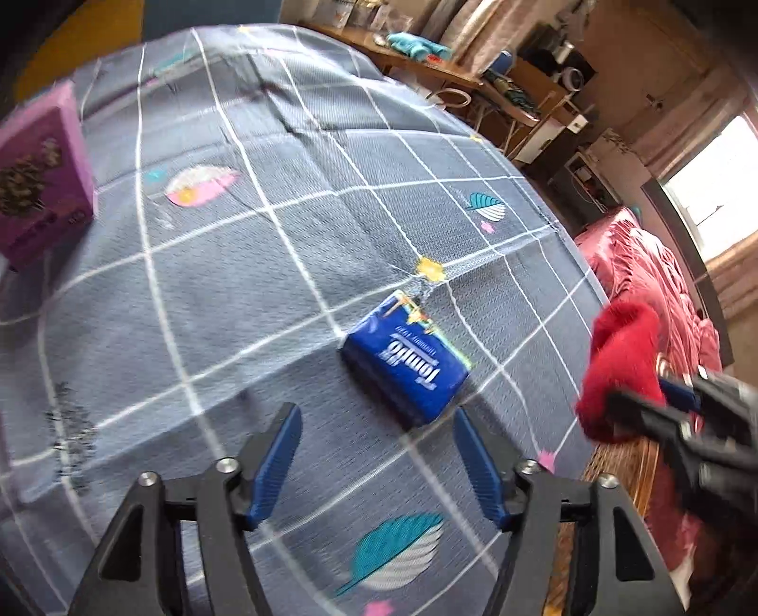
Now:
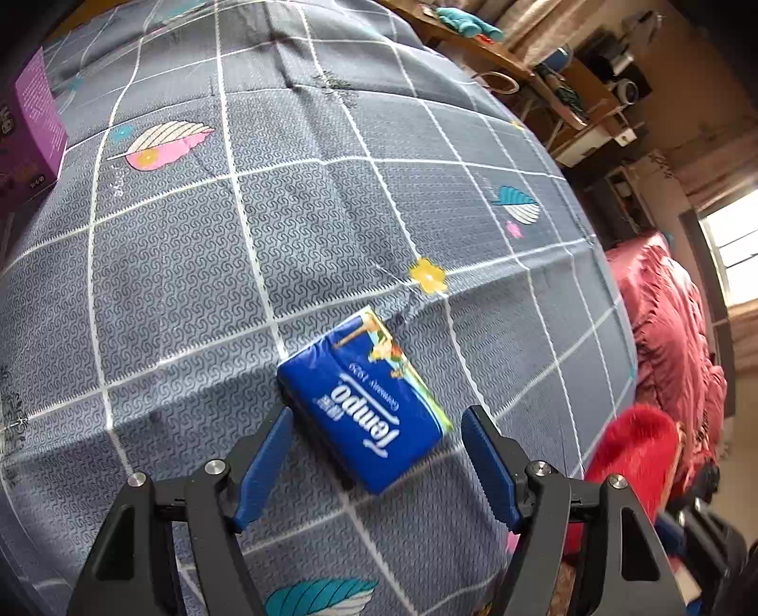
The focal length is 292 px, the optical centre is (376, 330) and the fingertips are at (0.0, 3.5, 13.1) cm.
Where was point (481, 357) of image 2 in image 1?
[481, 323]
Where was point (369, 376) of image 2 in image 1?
[411, 333]
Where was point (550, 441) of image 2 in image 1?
[551, 385]
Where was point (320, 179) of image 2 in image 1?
[337, 206]
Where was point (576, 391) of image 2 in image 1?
[564, 346]
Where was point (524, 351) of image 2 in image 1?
[514, 317]
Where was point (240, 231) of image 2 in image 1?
[286, 250]
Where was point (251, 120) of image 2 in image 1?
[269, 162]
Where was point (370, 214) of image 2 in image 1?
[379, 229]
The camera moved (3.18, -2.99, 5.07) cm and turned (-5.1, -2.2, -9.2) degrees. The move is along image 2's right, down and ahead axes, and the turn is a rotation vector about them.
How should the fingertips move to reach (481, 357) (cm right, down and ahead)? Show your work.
Same point in image 1: (481, 323)
Lens distortion: small
With the camera's turn undone = (481, 323) rotated by (5.1, 2.2, 9.2) degrees = (496, 315)
Parallax in y = 315 - 357 = -42 px
Pixels from centre = 315 - 330 = -15 px
Depth = (focal length * move down - pixels from centre * move ahead) / parallax = (292 * (-2.99) - (-15) * 5.07) / (-42) = (-873.08 - (-76.05)) / (-42) = -797.03 / (-42) = 19.0 cm
Right of the camera: about 7.2 cm
Down from the camera: about 1.8 cm
From the fingertips = (right, down, depth) - fingertips = (7.2, 1.8, 19.0) - (0.0, 3.5, 13.1) = (7.2, -1.7, 5.9) cm
Would the fingertips close on that exact spot? no
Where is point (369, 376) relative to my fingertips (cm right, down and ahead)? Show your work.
Same point in image 1: (411, 333)
Lens distortion: small
With the camera's turn undone = (411, 333) rotated by (5.1, 2.2, 9.2) degrees = (424, 314)
Parallax in y = 314 - 376 = -62 px
Pixels from centre = 314 - 330 = -16 px
Depth = (focal length * move down - pixels from centre * move ahead) / parallax = (292 * (-2.99) - (-16) * 5.07) / (-62) = (-873.08 - (-81.12)) / (-62) = -791.96 / (-62) = 12.8 cm
Right of the camera = (x - centre x) * depth / focal length = (369 - 376) * 12.8 / 292 = -0.3 cm
Down from the camera = (y - centre y) * depth / focal length = (376 - 330) * 12.8 / 292 = 2.0 cm
From the fingertips = (right, down, depth) - fingertips = (-0.3, 2.0, 12.8) - (0.0, 3.5, 13.1) = (-0.3, -1.5, -0.3) cm
Would the fingertips close on that exact spot? maybe
